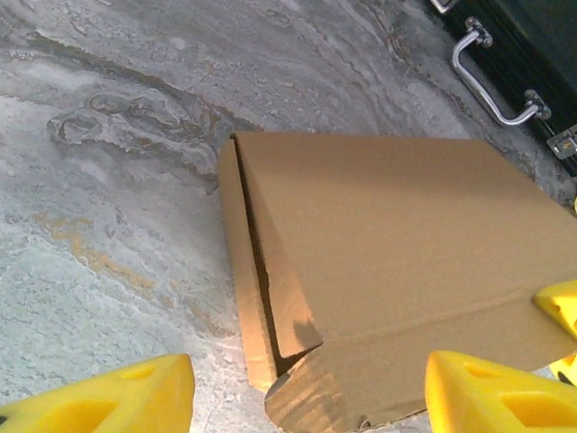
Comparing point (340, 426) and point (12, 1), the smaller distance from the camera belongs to point (340, 426).
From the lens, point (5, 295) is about 20 centimetres away.
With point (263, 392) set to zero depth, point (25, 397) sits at -4 centimetres.
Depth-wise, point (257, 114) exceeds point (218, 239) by 4 centimetres.
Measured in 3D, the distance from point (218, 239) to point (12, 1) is 19 centimetres.
